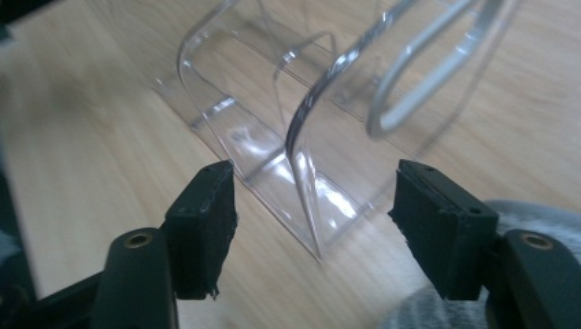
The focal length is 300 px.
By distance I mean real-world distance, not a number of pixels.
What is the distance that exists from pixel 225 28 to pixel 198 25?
3.6 cm

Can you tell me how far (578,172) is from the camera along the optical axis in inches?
7.53

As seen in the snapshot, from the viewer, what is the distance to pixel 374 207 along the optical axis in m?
0.202

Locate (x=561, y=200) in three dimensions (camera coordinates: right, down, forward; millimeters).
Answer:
(169, 23, 185)

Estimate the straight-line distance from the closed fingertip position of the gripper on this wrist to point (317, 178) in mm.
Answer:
108

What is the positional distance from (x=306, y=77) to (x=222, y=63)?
9.0 centimetres

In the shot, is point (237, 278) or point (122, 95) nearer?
point (237, 278)

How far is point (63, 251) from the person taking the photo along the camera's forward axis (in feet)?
0.740

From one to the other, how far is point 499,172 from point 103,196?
11.81 inches

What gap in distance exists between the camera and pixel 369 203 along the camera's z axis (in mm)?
204

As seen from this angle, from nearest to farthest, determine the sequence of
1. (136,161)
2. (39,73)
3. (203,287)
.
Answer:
(203,287)
(136,161)
(39,73)

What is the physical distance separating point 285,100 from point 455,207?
0.206 meters

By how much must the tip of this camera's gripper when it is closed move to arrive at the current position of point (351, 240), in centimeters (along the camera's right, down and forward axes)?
(3.1, 4.3, 8.1)

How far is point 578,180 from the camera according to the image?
18.9 cm

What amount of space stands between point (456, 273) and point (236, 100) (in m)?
0.236

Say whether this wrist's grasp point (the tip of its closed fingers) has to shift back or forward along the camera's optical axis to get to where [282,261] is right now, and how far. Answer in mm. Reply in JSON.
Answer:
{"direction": "forward", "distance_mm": 82}

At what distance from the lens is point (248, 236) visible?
20.7cm

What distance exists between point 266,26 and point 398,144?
0.638 ft

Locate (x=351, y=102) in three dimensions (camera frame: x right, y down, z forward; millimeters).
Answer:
(51, -52, 249)

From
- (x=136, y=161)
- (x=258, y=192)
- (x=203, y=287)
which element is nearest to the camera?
(x=203, y=287)

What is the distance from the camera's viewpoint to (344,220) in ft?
0.660

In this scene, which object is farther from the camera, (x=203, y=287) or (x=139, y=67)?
(x=139, y=67)

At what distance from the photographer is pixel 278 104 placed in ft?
0.855

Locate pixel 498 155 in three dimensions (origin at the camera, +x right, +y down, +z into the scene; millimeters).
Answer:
(145, -6, 206)

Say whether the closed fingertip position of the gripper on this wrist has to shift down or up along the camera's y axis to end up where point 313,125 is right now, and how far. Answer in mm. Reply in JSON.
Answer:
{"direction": "up", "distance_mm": 38}

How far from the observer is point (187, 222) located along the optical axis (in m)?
0.068

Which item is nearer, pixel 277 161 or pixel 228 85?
pixel 277 161
